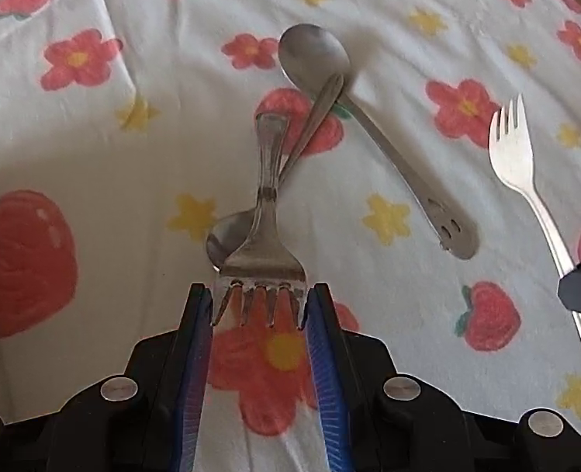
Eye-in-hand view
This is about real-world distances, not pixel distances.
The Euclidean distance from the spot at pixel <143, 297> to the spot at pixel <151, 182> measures 61 millimetres.
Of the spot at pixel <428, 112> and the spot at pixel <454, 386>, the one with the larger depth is the spot at pixel <428, 112>.
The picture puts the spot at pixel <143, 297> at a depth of 204 millimetres.
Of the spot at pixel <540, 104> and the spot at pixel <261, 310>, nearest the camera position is the spot at pixel <261, 310>.
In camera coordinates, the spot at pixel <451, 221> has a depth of 236 millimetres.
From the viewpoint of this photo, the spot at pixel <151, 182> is 230 millimetres away.
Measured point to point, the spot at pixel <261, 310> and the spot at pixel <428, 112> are 153 millimetres apart.
